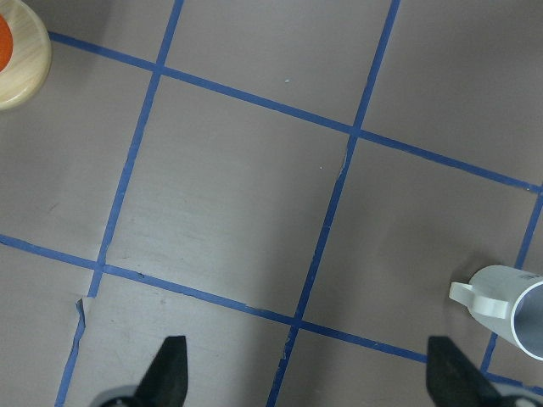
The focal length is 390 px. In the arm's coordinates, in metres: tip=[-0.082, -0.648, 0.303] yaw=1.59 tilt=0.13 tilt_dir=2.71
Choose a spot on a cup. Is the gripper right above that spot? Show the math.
Cup: at (502, 296)
Spot straight below the gripper: (272, 254)
Offset right in the picture ≈ 0.234 m
Offset up in the picture ≈ -0.042 m
Picture right, in the arm's axes = (cos(yaw), sin(yaw)) = (cos(1.59), sin(1.59)) = (-0.019, 1.000)
Picture up, in the arm's axes = (-sin(yaw), cos(yaw)) = (-1.000, -0.019)
Move = offset right * picture right + offset up * picture up = 0.234 * (-0.019, 1.000) + (-0.042) * (-1.000, -0.019) = (0.038, 0.235) m
Target = tip + move = (-0.082, -0.648) + (0.038, 0.235) = (-0.044, -0.413) m
Length of the move = sqrt(0.038^2 + 0.235^2) = 0.238 m
Lined up (within 0.02 m)? 0.238 >= 0.02, so no
